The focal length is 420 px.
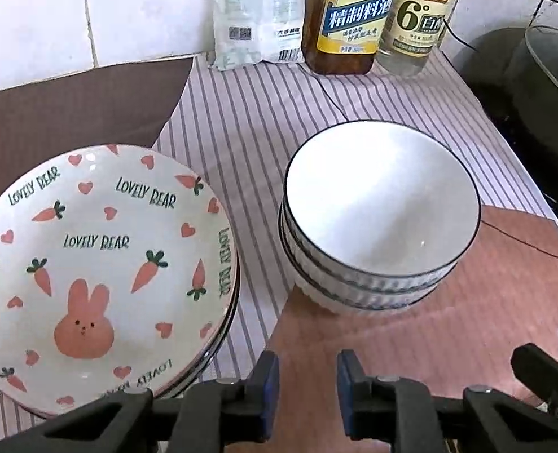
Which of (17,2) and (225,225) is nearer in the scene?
(225,225)

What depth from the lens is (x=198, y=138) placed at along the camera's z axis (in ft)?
1.287

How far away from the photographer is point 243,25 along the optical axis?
15.58 inches

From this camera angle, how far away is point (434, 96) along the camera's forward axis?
1.516 feet

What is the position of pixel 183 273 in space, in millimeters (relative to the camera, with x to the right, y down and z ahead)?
(-64, 31, 273)

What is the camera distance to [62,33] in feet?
1.262

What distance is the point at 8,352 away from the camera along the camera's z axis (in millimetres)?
221

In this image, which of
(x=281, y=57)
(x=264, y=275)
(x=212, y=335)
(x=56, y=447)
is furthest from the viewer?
(x=281, y=57)

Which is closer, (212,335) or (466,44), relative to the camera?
(212,335)

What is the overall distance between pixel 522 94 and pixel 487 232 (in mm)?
189

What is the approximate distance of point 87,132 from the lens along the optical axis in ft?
1.265

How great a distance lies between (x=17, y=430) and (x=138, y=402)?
0.267 m

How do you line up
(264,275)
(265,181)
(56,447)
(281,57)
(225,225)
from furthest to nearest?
1. (281,57)
2. (265,181)
3. (264,275)
4. (225,225)
5. (56,447)

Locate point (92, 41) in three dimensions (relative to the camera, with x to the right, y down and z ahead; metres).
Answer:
(-0.211, -0.213, 0.408)

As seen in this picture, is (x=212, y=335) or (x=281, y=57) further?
(x=281, y=57)

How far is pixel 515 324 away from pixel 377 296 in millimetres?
198

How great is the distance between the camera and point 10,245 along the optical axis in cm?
26.6

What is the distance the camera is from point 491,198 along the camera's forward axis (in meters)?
0.399

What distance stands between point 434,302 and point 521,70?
1.016 ft

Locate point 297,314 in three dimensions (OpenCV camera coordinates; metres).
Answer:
(0.014, 0.069, 0.323)

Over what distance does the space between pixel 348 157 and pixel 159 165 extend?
136 mm

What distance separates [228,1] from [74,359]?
352mm

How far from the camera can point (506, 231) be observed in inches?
14.94
